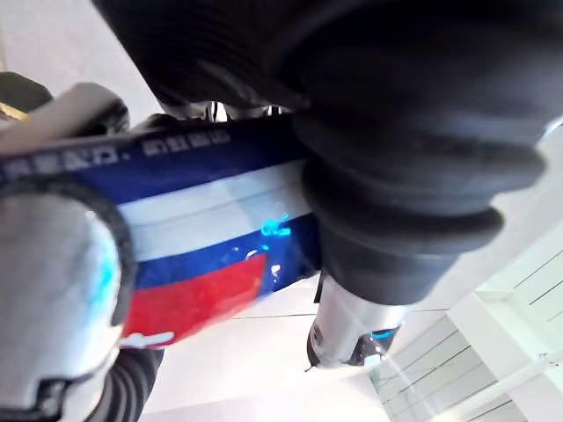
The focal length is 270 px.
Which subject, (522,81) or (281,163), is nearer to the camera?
(522,81)

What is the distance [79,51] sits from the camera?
38.6 cm

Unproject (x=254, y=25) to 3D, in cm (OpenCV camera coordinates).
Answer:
(-0.7, -4.3, 5.8)

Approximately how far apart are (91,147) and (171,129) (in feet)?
0.072

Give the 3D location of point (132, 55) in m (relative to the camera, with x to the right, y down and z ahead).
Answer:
(-0.045, -0.048, 0.076)

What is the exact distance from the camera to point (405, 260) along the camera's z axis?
0.228 feet

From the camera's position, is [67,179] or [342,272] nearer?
[67,179]

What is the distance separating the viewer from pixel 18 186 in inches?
2.40

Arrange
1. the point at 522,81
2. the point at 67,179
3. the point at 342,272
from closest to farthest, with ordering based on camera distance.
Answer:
1. the point at 522,81
2. the point at 67,179
3. the point at 342,272

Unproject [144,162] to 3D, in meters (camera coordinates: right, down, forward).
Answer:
(-0.040, -0.016, 0.074)

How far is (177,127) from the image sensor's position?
86 mm

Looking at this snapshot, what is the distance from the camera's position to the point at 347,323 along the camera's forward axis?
10.7 centimetres

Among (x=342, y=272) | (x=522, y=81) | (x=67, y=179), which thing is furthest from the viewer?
(x=342, y=272)

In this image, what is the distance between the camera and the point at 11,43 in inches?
13.94

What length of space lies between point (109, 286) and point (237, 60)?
0.229ft

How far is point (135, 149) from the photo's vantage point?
7.4 centimetres

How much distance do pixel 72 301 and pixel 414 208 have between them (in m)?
0.087

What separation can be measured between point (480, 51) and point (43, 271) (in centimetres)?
10.1

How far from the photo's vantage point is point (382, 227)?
6.4cm

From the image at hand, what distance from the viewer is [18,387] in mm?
64

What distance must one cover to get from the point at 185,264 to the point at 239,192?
1.08 inches
